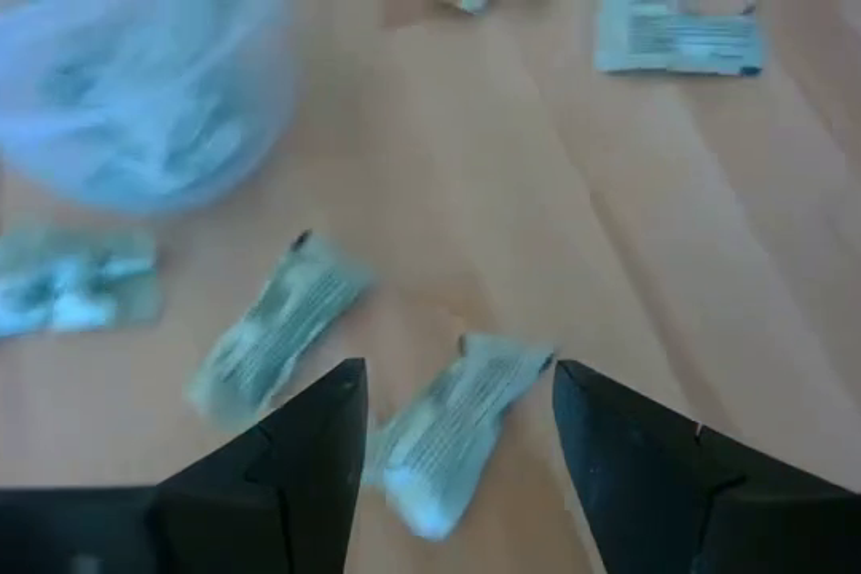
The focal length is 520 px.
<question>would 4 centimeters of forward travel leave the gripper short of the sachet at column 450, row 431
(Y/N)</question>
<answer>N</answer>
